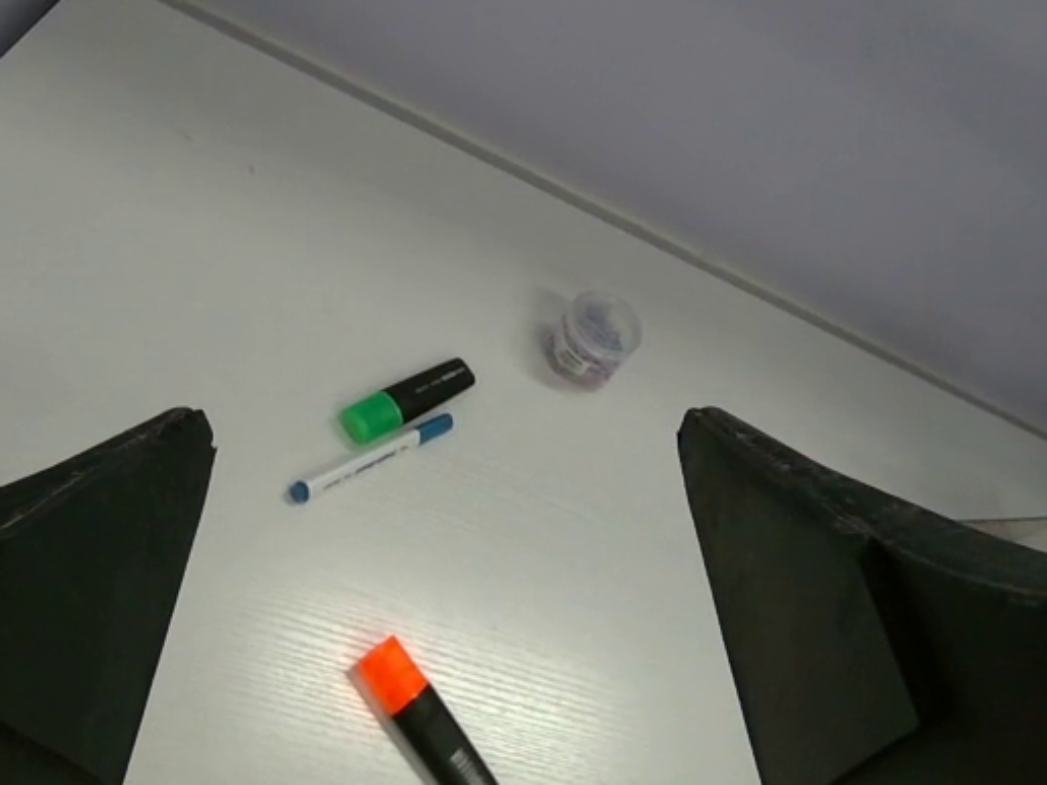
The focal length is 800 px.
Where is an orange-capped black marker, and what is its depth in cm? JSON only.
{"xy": [402, 690], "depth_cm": 41.0}
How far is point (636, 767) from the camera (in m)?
0.458
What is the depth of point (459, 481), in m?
0.514
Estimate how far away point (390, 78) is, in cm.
71.5
